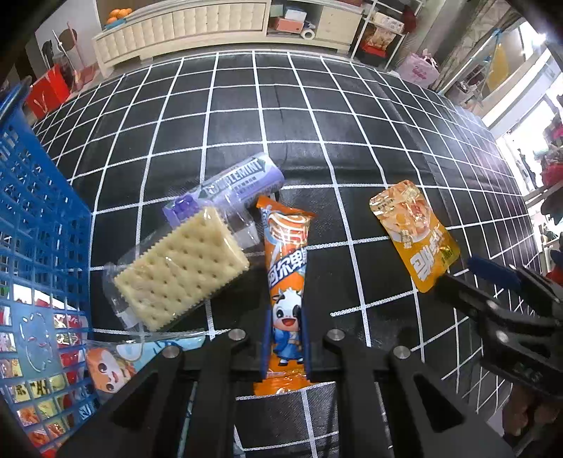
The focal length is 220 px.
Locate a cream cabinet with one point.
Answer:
[183,25]

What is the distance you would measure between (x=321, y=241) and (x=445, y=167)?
19.9 cm

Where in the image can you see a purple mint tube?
(239,183)

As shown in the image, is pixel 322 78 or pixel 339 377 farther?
pixel 322 78

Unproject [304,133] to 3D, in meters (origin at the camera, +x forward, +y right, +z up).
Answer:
(0.172, 0.016, 0.091)

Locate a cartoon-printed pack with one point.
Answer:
(108, 369)

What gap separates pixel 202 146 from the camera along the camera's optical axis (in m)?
0.151

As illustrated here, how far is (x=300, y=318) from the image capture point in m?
0.098

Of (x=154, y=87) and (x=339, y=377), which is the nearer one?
(x=339, y=377)

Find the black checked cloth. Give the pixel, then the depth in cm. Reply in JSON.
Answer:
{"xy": [246, 105], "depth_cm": 17.5}

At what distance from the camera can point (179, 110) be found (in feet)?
0.536

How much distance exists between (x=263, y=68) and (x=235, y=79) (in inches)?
1.74

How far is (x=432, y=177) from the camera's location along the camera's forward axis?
0.186 metres

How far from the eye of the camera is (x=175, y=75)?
18.4cm

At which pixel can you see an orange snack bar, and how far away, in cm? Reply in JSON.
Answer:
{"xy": [287, 260], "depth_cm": 10.7}

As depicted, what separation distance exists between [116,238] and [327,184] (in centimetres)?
16.0

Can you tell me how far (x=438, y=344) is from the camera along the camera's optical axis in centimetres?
12.9

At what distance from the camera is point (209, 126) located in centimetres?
15.9

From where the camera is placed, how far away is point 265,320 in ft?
0.296

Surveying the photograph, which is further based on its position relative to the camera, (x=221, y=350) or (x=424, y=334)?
(x=424, y=334)

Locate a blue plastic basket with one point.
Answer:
(35, 218)

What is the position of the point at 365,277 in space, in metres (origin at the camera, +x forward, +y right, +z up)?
(0.140, 0.055, -0.027)

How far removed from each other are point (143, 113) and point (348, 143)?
0.207m
